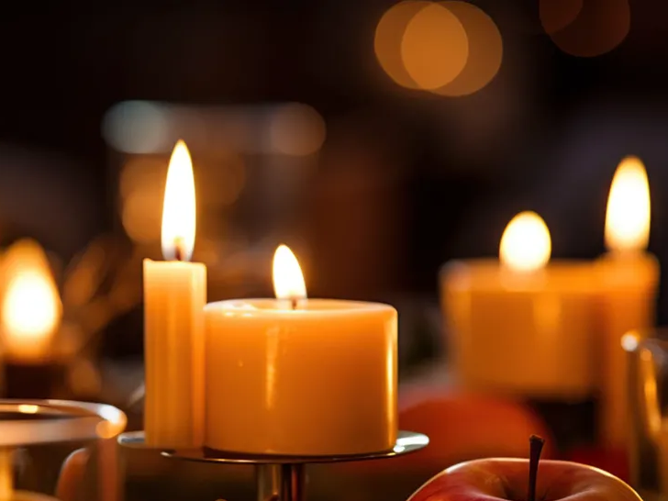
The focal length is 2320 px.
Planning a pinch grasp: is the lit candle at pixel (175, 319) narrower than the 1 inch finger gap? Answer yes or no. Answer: yes
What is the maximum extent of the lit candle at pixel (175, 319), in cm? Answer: 8.4 centimeters
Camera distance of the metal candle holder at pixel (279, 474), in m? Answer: 0.658 meters
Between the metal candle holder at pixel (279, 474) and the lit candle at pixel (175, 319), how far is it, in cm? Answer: 5.8 centimeters
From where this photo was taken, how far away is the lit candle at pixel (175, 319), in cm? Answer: 63.3 centimeters
